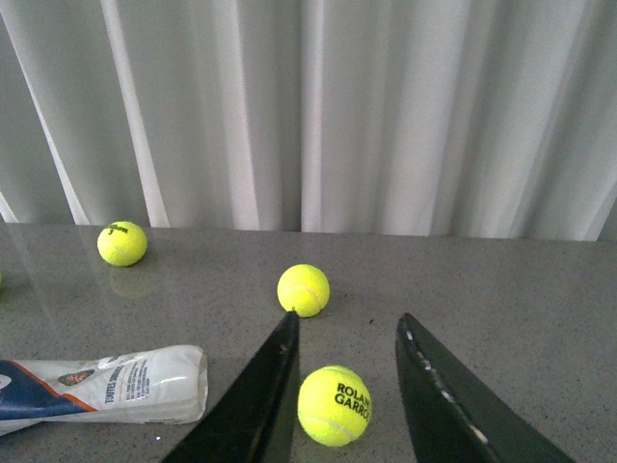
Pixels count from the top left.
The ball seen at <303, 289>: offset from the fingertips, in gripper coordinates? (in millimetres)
left 16 millimetres / down 228 millimetres / forward 306 millimetres
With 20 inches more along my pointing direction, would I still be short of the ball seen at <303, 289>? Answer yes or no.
no
